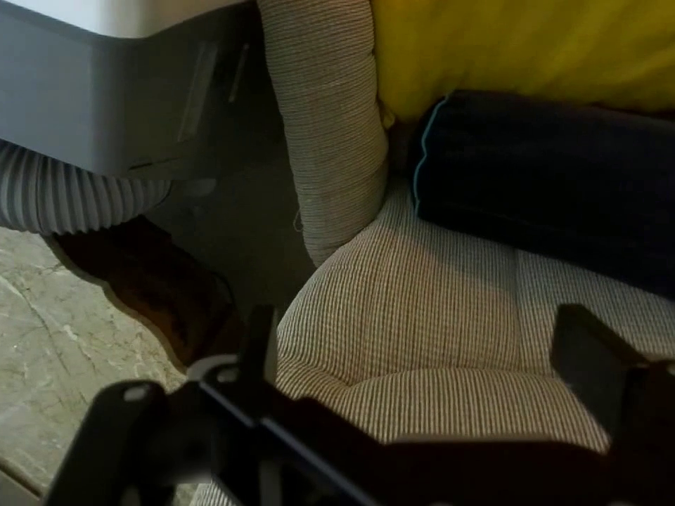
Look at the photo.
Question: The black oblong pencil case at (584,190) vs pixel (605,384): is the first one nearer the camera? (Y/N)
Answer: N.

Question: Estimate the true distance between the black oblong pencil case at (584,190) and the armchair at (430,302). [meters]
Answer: About 0.196 m.

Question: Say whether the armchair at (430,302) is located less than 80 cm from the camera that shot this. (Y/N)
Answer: Y.

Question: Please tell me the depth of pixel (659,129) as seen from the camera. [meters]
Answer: About 0.516 m.

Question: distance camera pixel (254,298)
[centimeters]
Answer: About 134.6 cm.

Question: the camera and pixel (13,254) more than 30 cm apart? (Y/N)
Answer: Y.

